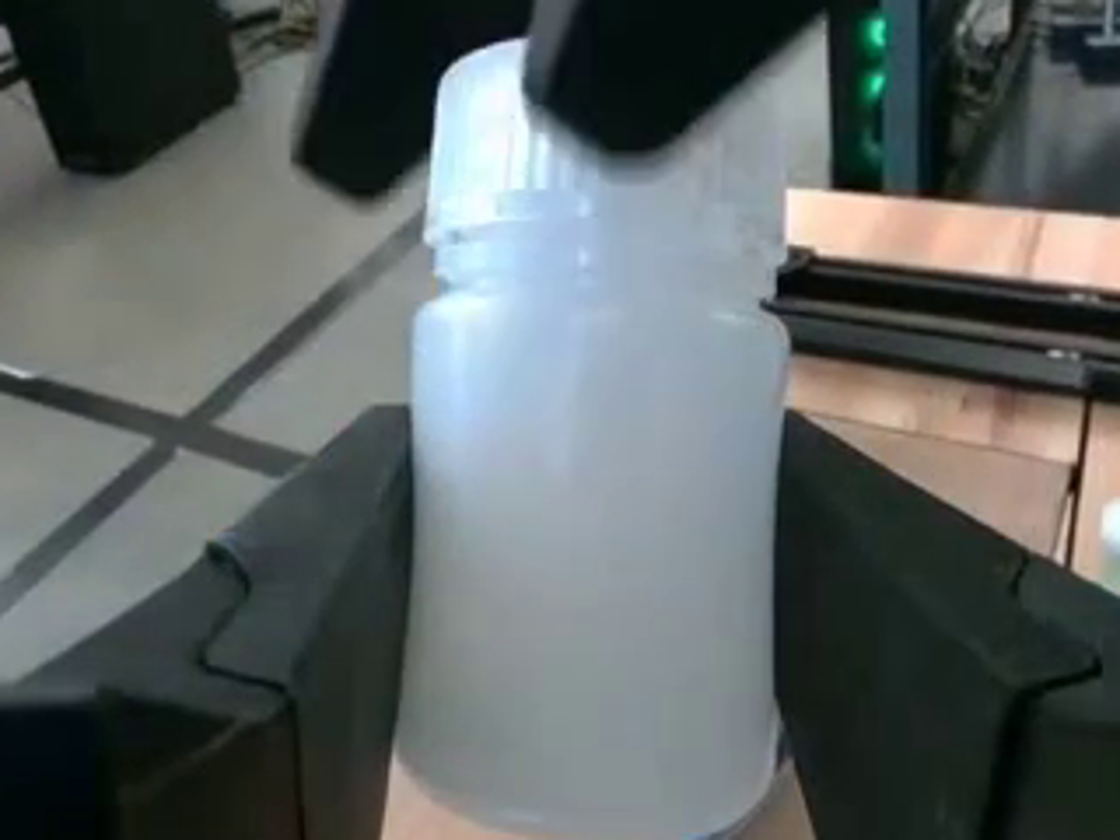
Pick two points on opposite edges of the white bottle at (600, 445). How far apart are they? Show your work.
Physical size ≈ 3.0 cm
Opposite edges: (414, 439), (778, 452)
Apparent size = √((778 − 414)² + (452 − 439)²) = 364 px
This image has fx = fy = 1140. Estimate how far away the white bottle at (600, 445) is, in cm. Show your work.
Distance from the camera = focal length × physical size / apparent size = 1140 × 3.0 / 364 = 9.4 cm
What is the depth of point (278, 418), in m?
2.146
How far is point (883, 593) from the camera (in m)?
0.074
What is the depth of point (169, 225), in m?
2.971
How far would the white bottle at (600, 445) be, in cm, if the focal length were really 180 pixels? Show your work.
Distance from the camera = focal length × physical size / apparent size = 180 × 3.0 / 364 = 1.5 cm
